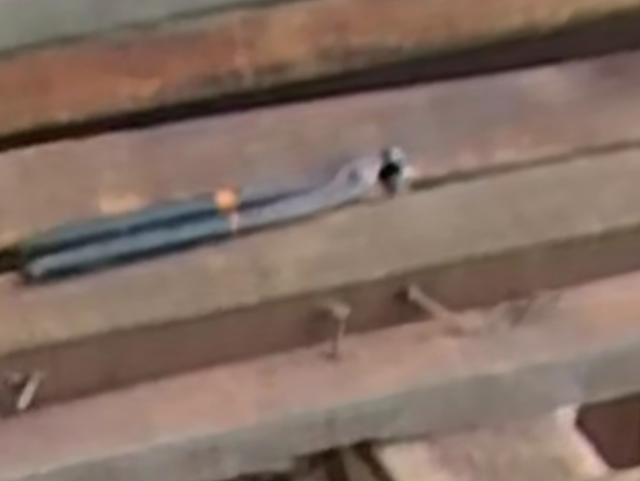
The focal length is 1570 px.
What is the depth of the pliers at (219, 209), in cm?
84.1
